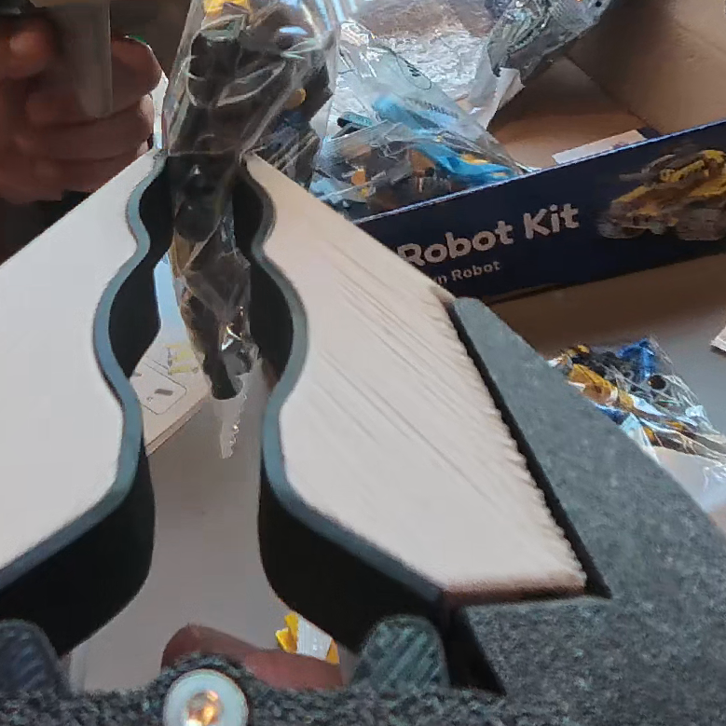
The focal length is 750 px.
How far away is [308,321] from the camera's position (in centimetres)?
9.5

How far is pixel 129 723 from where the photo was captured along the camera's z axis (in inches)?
2.13

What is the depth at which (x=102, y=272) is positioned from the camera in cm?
9.5

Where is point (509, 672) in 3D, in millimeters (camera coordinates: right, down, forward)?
(10, 23, 67)

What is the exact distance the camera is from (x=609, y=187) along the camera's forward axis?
1.033ft

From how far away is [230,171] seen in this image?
12.5cm

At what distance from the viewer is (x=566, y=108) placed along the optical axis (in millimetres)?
463

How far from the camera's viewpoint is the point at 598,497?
3.20 inches

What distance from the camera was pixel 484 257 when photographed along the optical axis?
12.98 inches

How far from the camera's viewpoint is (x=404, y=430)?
0.274 ft
